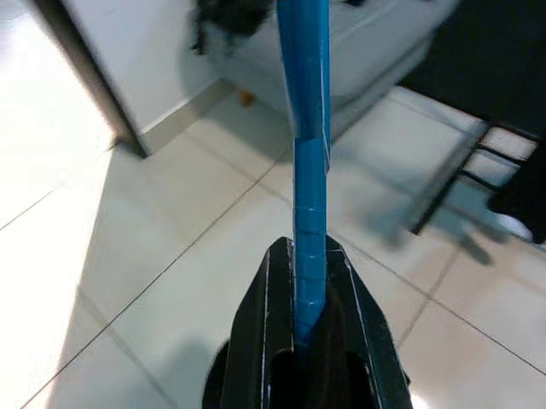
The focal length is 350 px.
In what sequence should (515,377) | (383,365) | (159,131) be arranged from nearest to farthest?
(383,365)
(515,377)
(159,131)

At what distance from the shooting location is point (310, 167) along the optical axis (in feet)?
0.240

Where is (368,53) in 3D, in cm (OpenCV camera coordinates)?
(22.8, -37.7, 86.0)

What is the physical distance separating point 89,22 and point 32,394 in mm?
891

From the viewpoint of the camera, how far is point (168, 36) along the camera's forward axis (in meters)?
0.956

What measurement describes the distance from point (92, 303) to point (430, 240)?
3.019 ft

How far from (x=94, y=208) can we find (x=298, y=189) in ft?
3.702

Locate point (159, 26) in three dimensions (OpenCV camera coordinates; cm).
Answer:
(-31.2, -47.3, 91.8)

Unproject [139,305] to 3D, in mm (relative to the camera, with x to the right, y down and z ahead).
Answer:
(-359, 263, 911)

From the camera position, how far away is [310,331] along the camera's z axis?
7.1cm

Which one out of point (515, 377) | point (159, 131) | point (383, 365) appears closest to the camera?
point (383, 365)

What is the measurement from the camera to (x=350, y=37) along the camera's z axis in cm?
87.9

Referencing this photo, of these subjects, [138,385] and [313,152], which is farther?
[138,385]

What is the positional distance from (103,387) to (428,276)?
33.30 inches

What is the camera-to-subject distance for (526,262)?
892 millimetres

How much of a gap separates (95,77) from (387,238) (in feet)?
2.897

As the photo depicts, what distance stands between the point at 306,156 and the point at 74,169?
125.5cm

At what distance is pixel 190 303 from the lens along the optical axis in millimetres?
902

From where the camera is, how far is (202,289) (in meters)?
0.914

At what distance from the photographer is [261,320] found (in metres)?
0.072

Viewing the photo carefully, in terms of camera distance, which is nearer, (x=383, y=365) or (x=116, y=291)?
(x=383, y=365)

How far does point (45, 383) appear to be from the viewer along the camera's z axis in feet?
2.754

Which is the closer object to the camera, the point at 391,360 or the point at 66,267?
the point at 391,360
